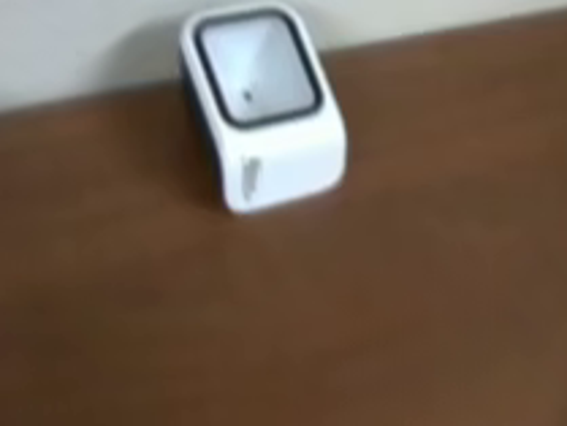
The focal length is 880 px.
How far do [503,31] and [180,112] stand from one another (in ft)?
1.00

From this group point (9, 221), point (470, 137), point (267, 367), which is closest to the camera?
point (267, 367)

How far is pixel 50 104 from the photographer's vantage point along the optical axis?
0.71m

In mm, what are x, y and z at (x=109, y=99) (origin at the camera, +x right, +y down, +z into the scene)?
(-124, -86, 717)

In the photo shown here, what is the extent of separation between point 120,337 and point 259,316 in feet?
0.28

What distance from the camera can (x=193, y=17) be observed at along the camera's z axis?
2.108 feet

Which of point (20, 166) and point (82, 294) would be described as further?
point (20, 166)

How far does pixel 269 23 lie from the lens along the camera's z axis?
25.52 inches

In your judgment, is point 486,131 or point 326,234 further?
point 486,131

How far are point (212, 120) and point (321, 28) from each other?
0.17m

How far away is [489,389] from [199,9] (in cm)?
34.8

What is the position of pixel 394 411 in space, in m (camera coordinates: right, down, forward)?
(0.072, 0.128, 0.571)

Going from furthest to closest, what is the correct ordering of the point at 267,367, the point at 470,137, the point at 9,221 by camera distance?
the point at 470,137 → the point at 9,221 → the point at 267,367

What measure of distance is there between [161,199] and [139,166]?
0.03 m

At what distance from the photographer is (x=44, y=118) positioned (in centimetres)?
70.1

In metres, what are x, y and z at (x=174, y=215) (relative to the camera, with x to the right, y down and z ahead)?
(-0.071, 0.002, 0.654)

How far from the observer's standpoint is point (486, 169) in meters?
0.70

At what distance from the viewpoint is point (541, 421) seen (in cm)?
56.8

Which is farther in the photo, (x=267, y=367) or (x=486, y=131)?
(x=486, y=131)

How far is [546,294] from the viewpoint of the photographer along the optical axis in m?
0.63

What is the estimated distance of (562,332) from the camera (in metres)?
0.61

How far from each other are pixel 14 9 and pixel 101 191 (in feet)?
0.43

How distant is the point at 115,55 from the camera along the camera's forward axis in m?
0.69
